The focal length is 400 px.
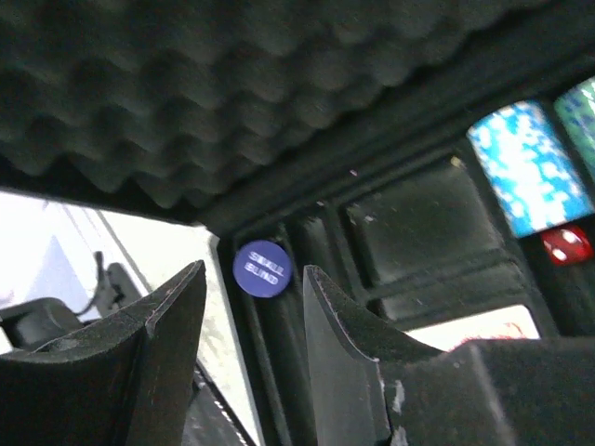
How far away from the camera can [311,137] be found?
0.281 m

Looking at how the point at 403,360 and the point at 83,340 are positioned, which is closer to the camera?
the point at 403,360

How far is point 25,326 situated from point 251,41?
33.1 centimetres

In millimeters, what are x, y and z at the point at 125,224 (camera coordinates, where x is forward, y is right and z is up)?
(494, -218, -2)

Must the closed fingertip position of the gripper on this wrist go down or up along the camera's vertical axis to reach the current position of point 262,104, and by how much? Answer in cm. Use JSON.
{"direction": "up", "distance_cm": 8.6}

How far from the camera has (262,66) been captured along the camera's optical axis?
200mm

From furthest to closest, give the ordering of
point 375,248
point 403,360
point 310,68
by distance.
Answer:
point 375,248 → point 310,68 → point 403,360

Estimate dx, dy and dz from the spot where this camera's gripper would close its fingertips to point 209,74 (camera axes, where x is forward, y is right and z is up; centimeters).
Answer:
(4.8, -2.7, 9.2)

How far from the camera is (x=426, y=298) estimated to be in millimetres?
286

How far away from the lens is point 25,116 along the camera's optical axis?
0.616 ft

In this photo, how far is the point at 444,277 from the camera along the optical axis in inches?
10.87

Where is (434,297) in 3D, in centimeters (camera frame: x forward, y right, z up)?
(28.3, 9.3, -5.1)

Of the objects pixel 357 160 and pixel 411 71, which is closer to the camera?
pixel 411 71

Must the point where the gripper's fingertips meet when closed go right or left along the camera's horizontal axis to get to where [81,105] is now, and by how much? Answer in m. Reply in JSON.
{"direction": "left", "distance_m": 0.092}

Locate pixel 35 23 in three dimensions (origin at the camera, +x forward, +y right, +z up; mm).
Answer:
(152, -105, 80)

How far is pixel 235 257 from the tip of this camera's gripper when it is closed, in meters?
0.199

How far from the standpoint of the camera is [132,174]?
263 mm

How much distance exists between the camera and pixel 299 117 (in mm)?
253

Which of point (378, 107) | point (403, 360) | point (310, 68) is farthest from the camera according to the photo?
point (378, 107)

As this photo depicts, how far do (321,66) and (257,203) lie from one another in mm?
126

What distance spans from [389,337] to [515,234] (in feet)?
0.632

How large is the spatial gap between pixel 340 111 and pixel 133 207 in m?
0.161

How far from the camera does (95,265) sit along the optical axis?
521 mm

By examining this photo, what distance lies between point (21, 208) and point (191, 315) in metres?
0.605

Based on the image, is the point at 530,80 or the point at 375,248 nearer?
the point at 530,80

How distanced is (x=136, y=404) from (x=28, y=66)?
0.533 feet

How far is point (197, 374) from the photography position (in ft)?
1.363
